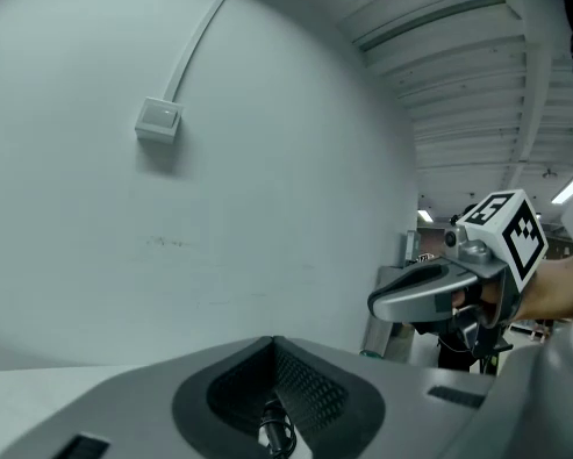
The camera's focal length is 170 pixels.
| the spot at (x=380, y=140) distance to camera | 105.9 cm |
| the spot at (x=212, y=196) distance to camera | 41.2 cm |
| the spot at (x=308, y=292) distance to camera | 61.5 cm |
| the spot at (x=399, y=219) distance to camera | 123.4 cm |
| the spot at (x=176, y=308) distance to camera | 34.1 cm |
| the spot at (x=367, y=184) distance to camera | 90.1 cm |
